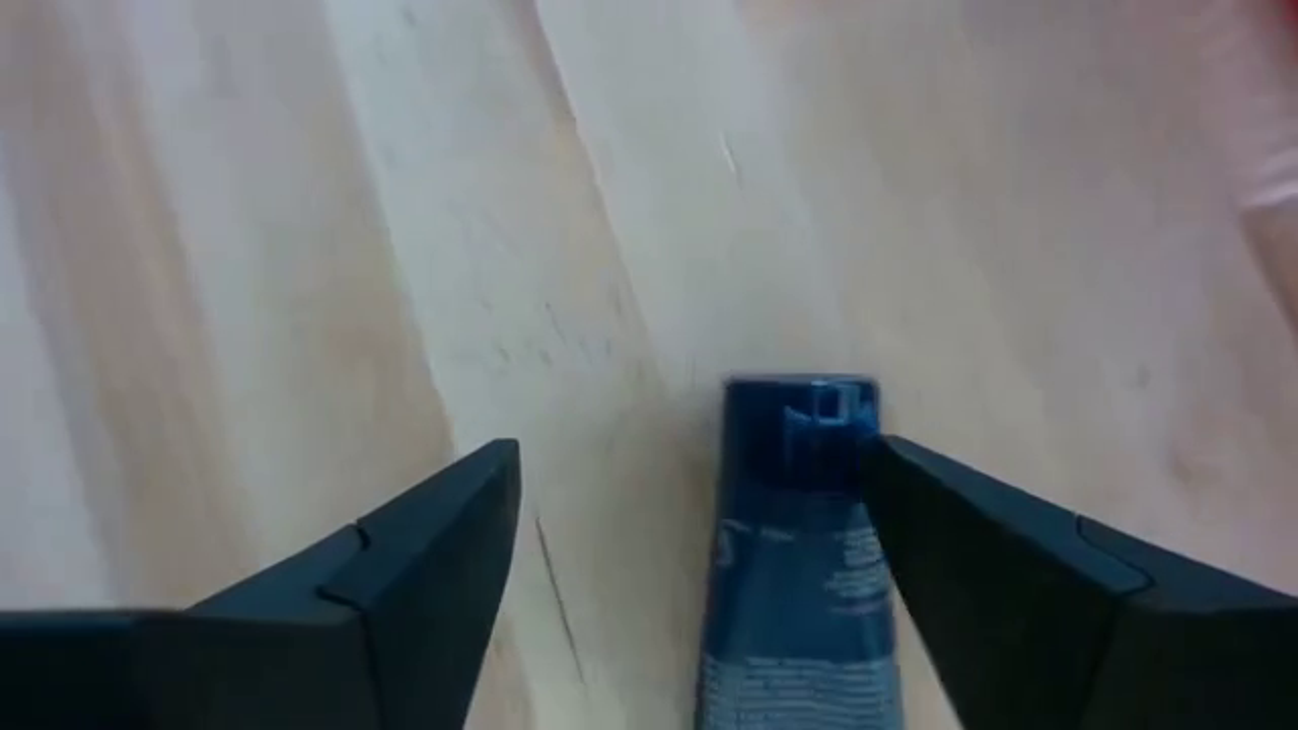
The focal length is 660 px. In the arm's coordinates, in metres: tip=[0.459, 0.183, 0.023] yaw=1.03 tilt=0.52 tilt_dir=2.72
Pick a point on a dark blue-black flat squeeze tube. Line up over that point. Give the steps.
Dark blue-black flat squeeze tube: pixel (789, 548)
Spot straight below the gripper: (709, 477)
Error right in the picture ≈ 0.013 m
Error up in the picture ≈ -0.012 m
Picture right, in the arm's axes = (cos(yaw), sin(yaw)) = (cos(1.03), sin(1.03)) = (0.515, 0.857)
Picture up, in the arm's axes = (-sin(yaw), cos(yaw)) = (-0.857, 0.515)
Move = error right × picture right + error up × picture up = 0.013 × (0.515, 0.857) + (-0.012) × (-0.857, 0.515) = (0.017, 0.005) m
Target = tip + move = (0.459, 0.183) + (0.017, 0.005) = (0.476, 0.188) m
Length of the move = √(0.017² + 0.005²) = 0.018 m
Lined up before the move (within 0.02 m)? 0.018 < 0.02, so yes
